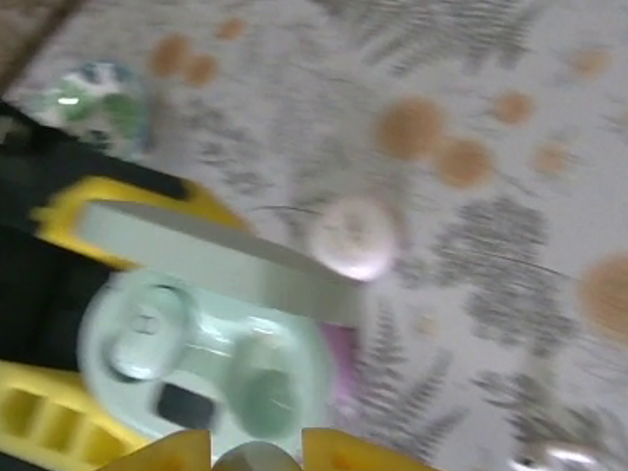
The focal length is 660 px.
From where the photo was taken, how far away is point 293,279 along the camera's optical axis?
0.114 m

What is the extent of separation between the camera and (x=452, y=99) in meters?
0.378

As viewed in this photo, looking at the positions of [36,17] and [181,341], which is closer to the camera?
[181,341]

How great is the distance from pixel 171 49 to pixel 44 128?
334mm

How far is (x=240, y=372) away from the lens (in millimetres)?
146

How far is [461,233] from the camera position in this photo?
0.348m

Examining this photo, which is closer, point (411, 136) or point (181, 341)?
point (181, 341)

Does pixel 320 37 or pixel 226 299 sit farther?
pixel 320 37

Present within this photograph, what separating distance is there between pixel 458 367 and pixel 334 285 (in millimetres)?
222

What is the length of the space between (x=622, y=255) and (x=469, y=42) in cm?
15.1

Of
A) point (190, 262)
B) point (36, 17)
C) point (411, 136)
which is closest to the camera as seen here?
point (190, 262)

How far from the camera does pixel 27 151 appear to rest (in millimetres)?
182

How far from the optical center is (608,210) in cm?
32.1

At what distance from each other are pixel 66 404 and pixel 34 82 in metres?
0.494

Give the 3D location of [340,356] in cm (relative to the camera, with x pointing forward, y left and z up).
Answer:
(34.0, -1.3, -6.1)

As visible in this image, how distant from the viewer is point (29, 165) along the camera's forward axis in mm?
163

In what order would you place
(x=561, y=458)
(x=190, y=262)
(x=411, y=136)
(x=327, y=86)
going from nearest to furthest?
(x=190, y=262)
(x=561, y=458)
(x=411, y=136)
(x=327, y=86)

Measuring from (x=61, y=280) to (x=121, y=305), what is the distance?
0.051 meters

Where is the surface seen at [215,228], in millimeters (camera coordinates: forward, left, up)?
(128, 20, 1)

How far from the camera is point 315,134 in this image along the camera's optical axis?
411 mm

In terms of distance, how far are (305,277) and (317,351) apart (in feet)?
0.111

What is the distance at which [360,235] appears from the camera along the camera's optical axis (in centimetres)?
34.8

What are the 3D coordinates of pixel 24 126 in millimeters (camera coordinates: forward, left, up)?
(181, 84, 32)
